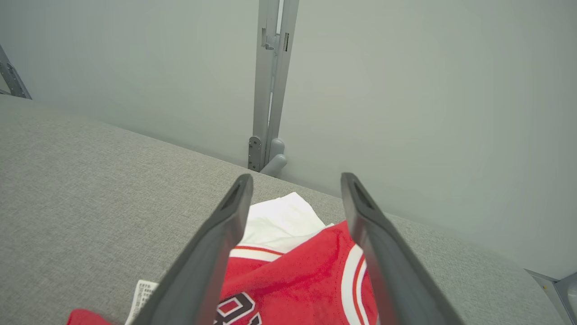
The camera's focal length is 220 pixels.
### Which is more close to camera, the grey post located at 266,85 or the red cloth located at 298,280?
the red cloth

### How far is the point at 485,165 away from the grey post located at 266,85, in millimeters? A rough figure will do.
549 mm

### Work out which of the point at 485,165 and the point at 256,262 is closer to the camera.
the point at 256,262

